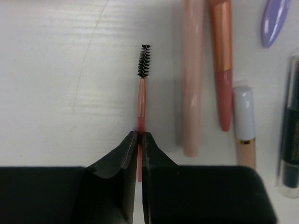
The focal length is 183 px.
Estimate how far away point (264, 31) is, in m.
0.116
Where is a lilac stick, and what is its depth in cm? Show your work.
Location: (274, 18)
Edge pixels: (261, 20), (282, 25)
Span in the image = sqrt((282 - 261)^2 + (25 - 20)^2) = 22 px
Physical span: about 1.4 cm
Distance = focal length * physical span / span in the image = 183 * 1.4 / 22 = 11.6 cm
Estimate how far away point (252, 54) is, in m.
0.123
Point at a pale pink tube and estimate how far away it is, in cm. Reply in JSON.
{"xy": [192, 70], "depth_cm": 12.4}
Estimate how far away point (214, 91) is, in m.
0.134
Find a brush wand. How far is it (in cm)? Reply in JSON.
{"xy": [141, 98], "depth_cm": 13.4}
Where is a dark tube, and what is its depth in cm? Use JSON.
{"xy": [290, 140], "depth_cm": 13.9}
